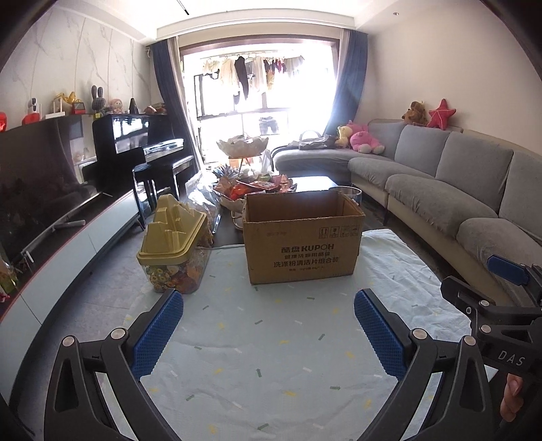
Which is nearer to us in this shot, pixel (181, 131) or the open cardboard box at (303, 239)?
open cardboard box at (303, 239)

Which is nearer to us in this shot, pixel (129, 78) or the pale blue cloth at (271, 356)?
pale blue cloth at (271, 356)

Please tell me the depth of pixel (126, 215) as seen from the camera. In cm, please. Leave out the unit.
137.1

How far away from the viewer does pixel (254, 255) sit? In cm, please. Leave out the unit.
39.3

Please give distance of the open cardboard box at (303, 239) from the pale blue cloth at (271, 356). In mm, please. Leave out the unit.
211

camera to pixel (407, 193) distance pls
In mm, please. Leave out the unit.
1041

